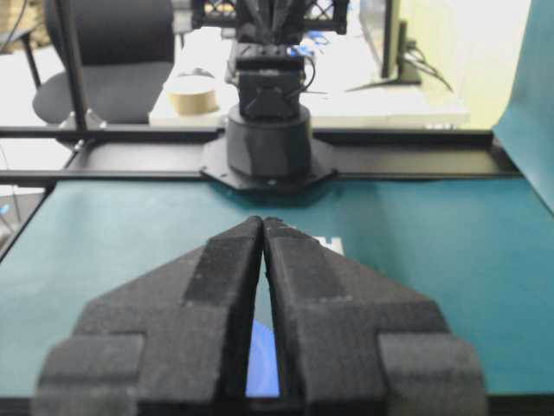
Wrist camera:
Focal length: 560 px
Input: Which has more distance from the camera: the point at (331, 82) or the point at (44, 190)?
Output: The point at (331, 82)
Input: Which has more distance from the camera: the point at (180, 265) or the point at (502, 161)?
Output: The point at (502, 161)
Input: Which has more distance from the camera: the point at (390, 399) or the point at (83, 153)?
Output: The point at (83, 153)
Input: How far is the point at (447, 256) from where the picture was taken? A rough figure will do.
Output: About 58cm
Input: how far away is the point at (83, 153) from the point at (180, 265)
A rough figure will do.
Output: About 75cm
